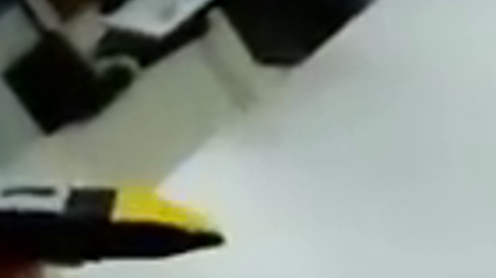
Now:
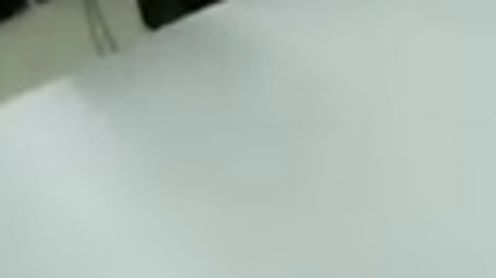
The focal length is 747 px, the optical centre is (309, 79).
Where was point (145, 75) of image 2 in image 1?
[293, 119]
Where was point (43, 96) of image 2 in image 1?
[200, 163]
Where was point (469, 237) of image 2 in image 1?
out of view
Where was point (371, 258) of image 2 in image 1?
out of view
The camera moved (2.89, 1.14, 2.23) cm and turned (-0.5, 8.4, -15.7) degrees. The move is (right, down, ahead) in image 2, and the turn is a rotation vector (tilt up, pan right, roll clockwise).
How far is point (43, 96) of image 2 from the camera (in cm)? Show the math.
In image 1: (200, 163)
Lens distortion: too large to triangulate
Depth ≈ 61.9 cm
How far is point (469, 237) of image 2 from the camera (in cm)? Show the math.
In image 1: out of view, so can't triangulate
Depth ≈ 34.7 cm
